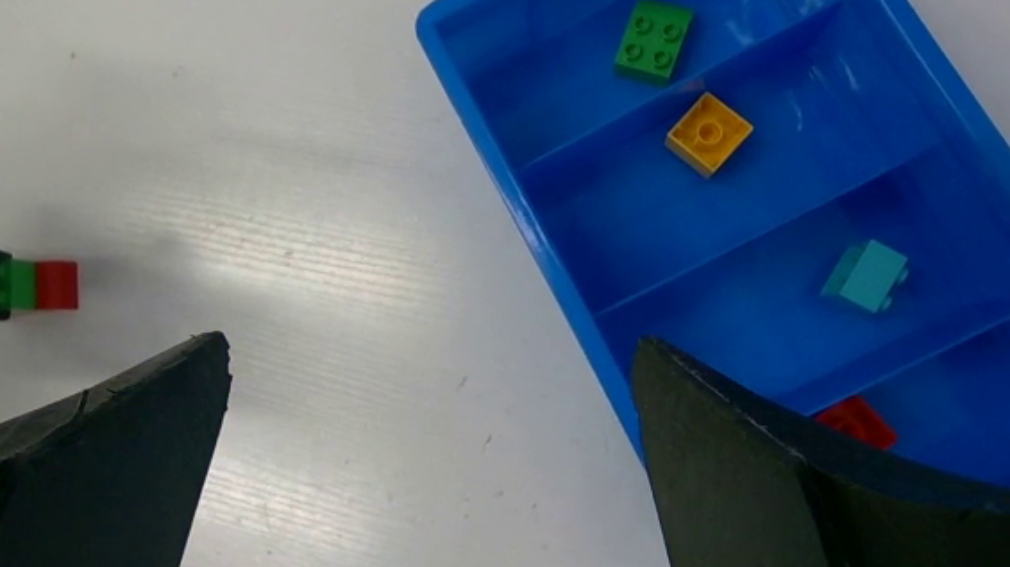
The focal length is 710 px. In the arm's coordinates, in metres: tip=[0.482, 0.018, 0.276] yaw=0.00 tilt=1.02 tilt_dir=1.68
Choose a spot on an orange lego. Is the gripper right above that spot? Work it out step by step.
Orange lego: pixel (707, 133)
Spot straight below the gripper: (529, 357)
Error right in the image ≈ 0.100 m
Error up in the image ≈ 0.121 m
Image right, in the arm's axes = (cos(yaw), sin(yaw)) = (cos(0.00), sin(0.00)) = (1.000, 0.000)
Image up, in the arm's axes = (-sin(yaw), cos(yaw)) = (0.000, 1.000)
Move = error right × image right + error up × image up = 0.100 × (1.000, 0.000) + 0.121 × (0.000, 1.000) = (0.100, 0.121) m
New position = tip + move = (0.482, 0.018) + (0.100, 0.121) = (0.582, 0.139) m
Length of the move = √(0.100² + 0.121²) = 0.157 m
Lined up (within 0.02 m)? 0.157 ≥ 0.02, so no
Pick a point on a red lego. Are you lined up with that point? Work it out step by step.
Red lego: pixel (850, 415)
Spot straight below the gripper: (529, 357)
Error right in the image ≈ 0.161 m
Error up in the image ≈ -0.029 m
Image right, in the arm's axes = (cos(yaw), sin(yaw)) = (cos(0.00), sin(0.00)) = (1.000, 0.000)
Image up, in the arm's axes = (-sin(yaw), cos(yaw)) = (0.000, 1.000)
Move = error right × image right + error up × image up = 0.161 × (1.000, 0.000) + (-0.029) × (0.000, 1.000) = (0.161, -0.029) m
New position = tip + move = (0.482, 0.018) + (0.161, -0.029) = (0.643, -0.011) m
Length of the move = √(0.161² + (-0.029)²) = 0.164 m
Lined up (within 0.02 m)? 0.164 ≥ 0.02, so no
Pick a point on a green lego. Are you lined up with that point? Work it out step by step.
Green lego: pixel (653, 38)
Spot straight below the gripper: (529, 357)
Error right in the image ≈ 0.073 m
Error up in the image ≈ 0.175 m
Image right, in the arm's axes = (cos(yaw), sin(yaw)) = (cos(0.00), sin(0.00)) = (1.000, 0.000)
Image up, in the arm's axes = (-sin(yaw), cos(yaw)) = (0.000, 1.000)
Move = error right × image right + error up × image up = 0.073 × (1.000, 0.000) + 0.175 × (0.000, 1.000) = (0.073, 0.175) m
New position = tip + move = (0.482, 0.018) + (0.073, 0.175) = (0.555, 0.193) m
Length of the move = √(0.073² + 0.175²) = 0.190 m
Lined up (within 0.02 m)? 0.190 ≥ 0.02, so no
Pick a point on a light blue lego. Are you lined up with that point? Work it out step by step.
Light blue lego: pixel (867, 274)
Spot straight below the gripper: (529, 357)
Error right in the image ≈ 0.169 m
Error up in the image ≈ 0.040 m
Image right, in the arm's axes = (cos(yaw), sin(yaw)) = (cos(0.00), sin(0.00)) = (1.000, 0.000)
Image up, in the arm's axes = (-sin(yaw), cos(yaw)) = (0.000, 1.000)
Move = error right × image right + error up × image up = 0.169 × (1.000, 0.000) + 0.040 × (0.000, 1.000) = (0.169, 0.040) m
New position = tip + move = (0.482, 0.018) + (0.169, 0.040) = (0.651, 0.058) m
Length of the move = √(0.169² + 0.040²) = 0.174 m
Lined up (within 0.02 m)? 0.174 ≥ 0.02, so no
